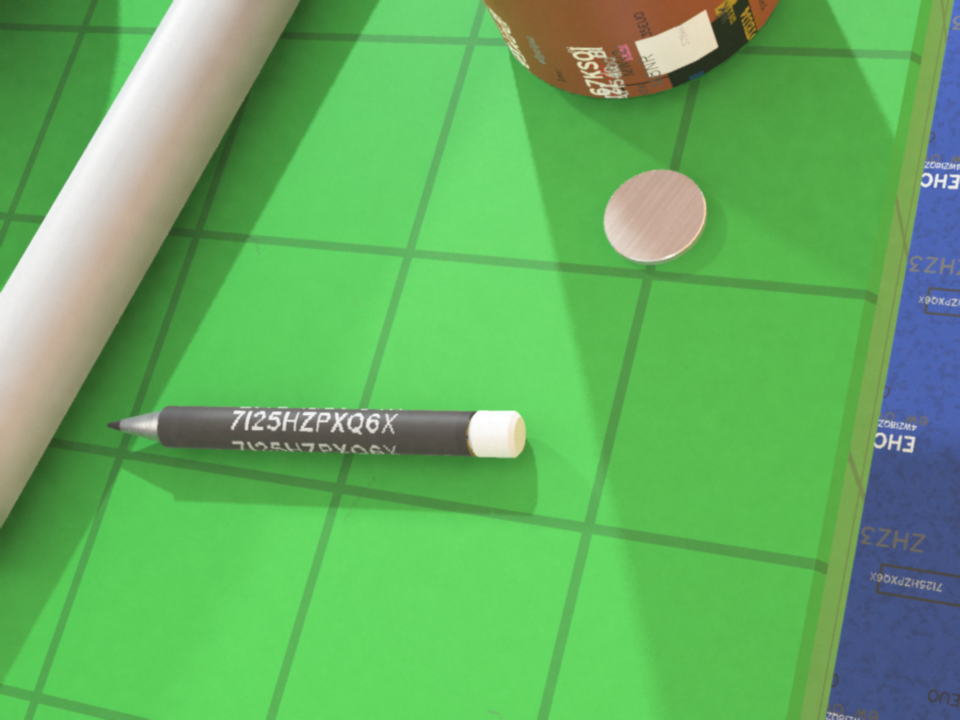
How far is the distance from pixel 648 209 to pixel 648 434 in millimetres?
48

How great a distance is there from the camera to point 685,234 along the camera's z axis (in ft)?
1.03

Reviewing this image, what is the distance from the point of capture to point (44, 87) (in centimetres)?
39.3

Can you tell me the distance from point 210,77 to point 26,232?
0.06m

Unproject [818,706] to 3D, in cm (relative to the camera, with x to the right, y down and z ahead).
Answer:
(6.2, 6.4, 28.9)

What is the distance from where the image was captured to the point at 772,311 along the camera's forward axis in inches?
11.96

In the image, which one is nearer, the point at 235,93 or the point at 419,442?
the point at 419,442

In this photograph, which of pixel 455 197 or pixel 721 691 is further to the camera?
pixel 455 197

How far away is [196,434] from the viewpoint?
326 millimetres

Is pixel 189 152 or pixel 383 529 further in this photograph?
pixel 189 152

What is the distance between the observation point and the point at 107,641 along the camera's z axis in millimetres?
322

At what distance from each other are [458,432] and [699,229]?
0.06 m

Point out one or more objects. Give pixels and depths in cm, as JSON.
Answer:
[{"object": "pen", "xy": [333, 430], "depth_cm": 31.5}]

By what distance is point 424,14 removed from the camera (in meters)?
0.36

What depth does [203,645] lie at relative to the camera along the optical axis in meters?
0.32

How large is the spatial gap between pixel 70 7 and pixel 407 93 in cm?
10.4

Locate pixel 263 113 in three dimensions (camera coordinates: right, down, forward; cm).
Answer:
(-5.0, -5.7, 36.6)

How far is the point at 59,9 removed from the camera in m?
0.40
